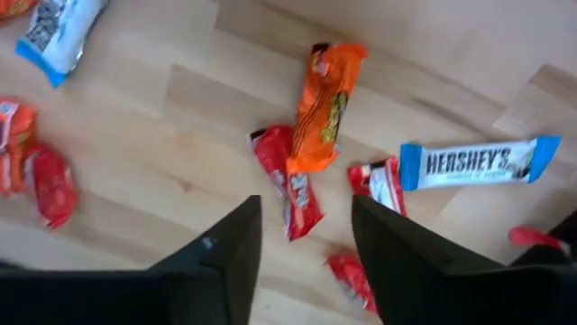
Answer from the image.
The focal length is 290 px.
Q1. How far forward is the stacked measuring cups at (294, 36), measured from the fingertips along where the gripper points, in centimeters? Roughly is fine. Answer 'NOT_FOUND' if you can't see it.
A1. NOT_FOUND

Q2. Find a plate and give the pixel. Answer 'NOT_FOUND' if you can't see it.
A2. NOT_FOUND

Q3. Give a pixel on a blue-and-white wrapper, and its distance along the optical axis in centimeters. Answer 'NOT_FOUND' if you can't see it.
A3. (478, 162), 19 centimeters

